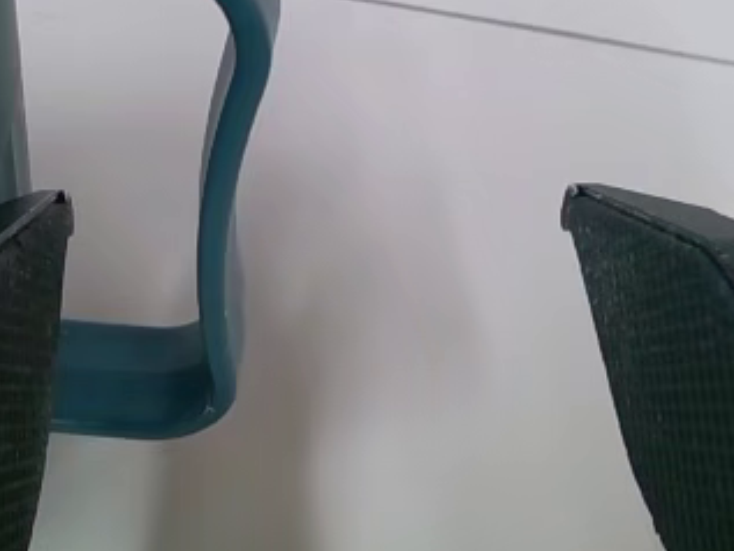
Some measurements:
From the camera, how far is pixel [209, 239]?
a) 3.9 inches
b) 2.2 inches
c) 7.0 inches
Answer:
a) 3.9 inches
Tell me if pixel [589, 54] is nearer to the camera than 4.3 inches.
a) Yes
b) No
Answer:
b) No
Pick the nearer of pixel [554, 84] and pixel [707, 452].
a) pixel [707, 452]
b) pixel [554, 84]
Answer:
a) pixel [707, 452]
What depth does the camera see pixel [404, 272] at?
a) 3.3 inches
b) 1.6 inches
c) 6.7 inches
Answer:
c) 6.7 inches
Which is further off, pixel [642, 403] or pixel [445, 276]?
a) pixel [642, 403]
b) pixel [445, 276]
Answer:
b) pixel [445, 276]
